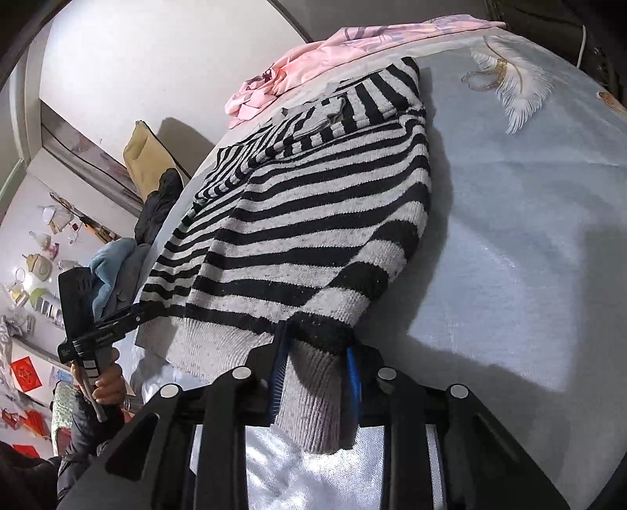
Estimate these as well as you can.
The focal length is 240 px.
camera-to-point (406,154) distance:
6.3 inches.
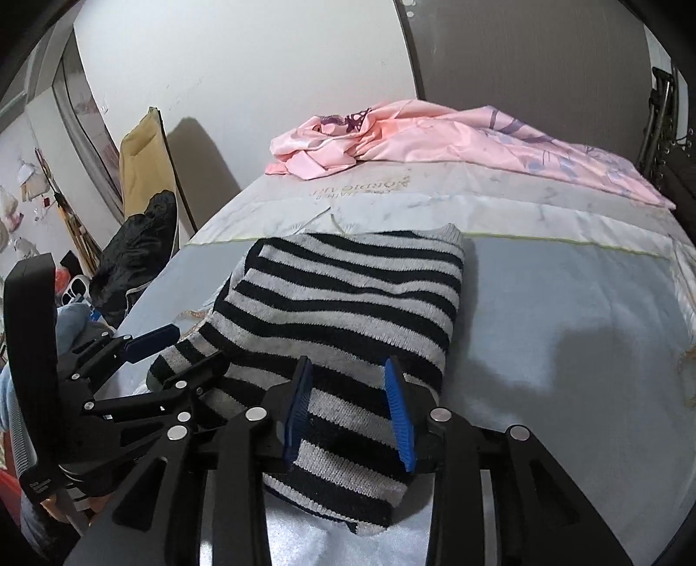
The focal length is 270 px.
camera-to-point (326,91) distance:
24.5 inches.
